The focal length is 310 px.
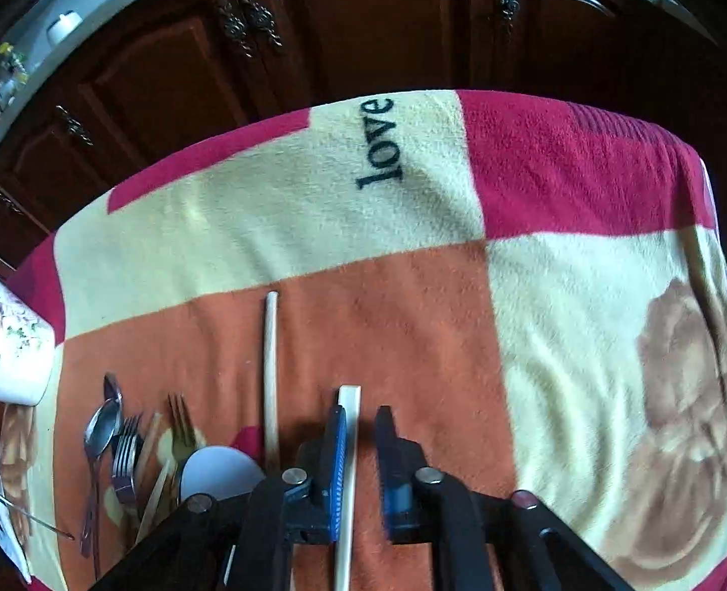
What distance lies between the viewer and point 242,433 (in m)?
0.132

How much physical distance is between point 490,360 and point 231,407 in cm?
12.9

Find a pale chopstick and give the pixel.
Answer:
[347,464]

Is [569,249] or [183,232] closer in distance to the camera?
[569,249]

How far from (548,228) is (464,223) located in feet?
0.166

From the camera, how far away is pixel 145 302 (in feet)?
0.571

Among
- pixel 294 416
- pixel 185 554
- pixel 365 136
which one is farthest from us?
pixel 365 136

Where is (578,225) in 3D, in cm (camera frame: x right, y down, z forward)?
(12.8, -4.6, 15.1)

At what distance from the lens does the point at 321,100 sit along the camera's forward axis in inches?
19.88

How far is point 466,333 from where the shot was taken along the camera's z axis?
0.140m

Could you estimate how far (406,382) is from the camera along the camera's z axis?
5.30 inches

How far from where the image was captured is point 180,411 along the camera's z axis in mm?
141

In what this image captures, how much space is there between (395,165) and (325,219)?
0.047 metres

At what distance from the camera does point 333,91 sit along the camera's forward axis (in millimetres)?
491

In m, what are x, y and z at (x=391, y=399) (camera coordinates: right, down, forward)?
(0.013, 0.046, 0.132)

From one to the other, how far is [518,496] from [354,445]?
0.076 meters

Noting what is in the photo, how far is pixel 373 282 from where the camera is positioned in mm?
155

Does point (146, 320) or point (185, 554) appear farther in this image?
point (146, 320)
